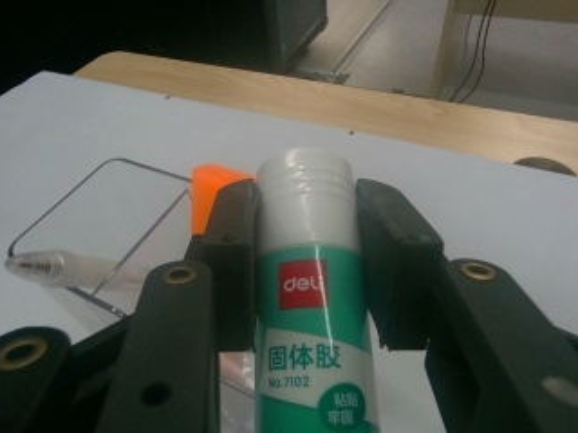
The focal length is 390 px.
Query: The glue stick at (x=311, y=307) is how far from the camera in meters?
Result: Its depth is about 0.084 m.
Query: The spot at pixel (x=443, y=184): how much farther than the spot at pixel (x=71, y=280) in meters?
Result: Depth difference is 0.162 m.
Query: Depth order question: does the spot at pixel (x=248, y=249) come after the spot at pixel (x=333, y=18) going away from the camera?
Result: No
Query: Am I right that the spot at pixel (x=279, y=322) is closer to the camera than the spot at pixel (x=450, y=55), or not?
Result: Yes
Query: What's the depth to the spot at pixel (x=158, y=293) in meters?
Result: The depth is 0.068 m.
